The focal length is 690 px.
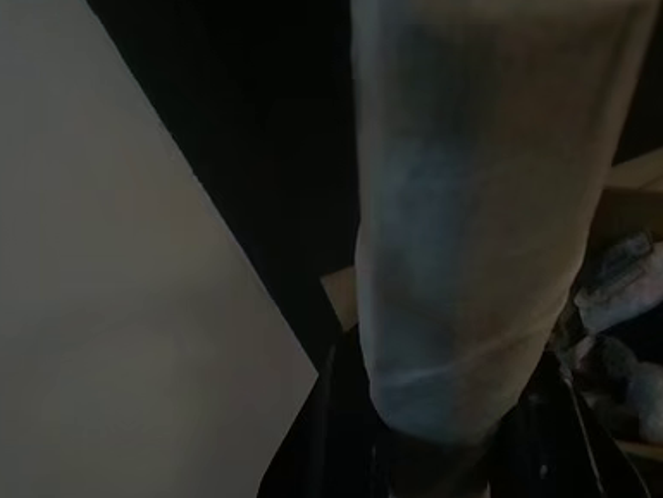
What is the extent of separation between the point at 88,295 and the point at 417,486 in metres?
0.36

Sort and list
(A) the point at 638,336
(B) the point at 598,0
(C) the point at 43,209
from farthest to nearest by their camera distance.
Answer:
(A) the point at 638,336
(C) the point at 43,209
(B) the point at 598,0

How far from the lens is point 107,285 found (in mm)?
409

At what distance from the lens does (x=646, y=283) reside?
629mm

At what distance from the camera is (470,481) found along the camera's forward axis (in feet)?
0.26

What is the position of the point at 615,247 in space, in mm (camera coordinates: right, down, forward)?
(286, -2, 669)

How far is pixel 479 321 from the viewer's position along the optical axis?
61 mm

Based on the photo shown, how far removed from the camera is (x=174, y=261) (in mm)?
417

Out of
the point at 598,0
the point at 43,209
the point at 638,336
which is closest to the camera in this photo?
the point at 598,0

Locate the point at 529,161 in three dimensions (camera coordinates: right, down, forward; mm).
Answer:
(18, -8, 62)

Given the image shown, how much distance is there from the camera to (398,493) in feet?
0.27

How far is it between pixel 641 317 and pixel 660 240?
0.09 metres

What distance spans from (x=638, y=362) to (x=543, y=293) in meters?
0.58

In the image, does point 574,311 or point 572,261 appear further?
point 574,311

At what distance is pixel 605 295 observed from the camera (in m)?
0.65

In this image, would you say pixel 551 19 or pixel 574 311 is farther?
pixel 574 311

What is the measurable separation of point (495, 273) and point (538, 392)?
0.02m

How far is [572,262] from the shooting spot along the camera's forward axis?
0.06m

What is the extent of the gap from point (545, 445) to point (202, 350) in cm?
42.7

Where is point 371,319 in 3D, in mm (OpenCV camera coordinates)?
(4, 7, 65)

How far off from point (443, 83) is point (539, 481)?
3.9cm

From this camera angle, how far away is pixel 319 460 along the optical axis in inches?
2.67
